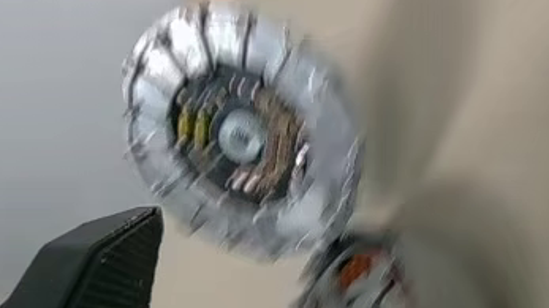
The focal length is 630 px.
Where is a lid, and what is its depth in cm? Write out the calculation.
Location: (238, 120)
Opposite edges: (207, 2), (273, 257)
Size in pixels = √((273 - 207)² + (257 - 2)²) = 263 px
Physical size ≈ 9.5 cm
Distance from the camera = focal length · physical size / size in pixels = 630 · 9.5 / 263 = 22.8 cm
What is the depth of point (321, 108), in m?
0.200
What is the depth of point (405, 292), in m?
0.180
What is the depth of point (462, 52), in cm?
22.2
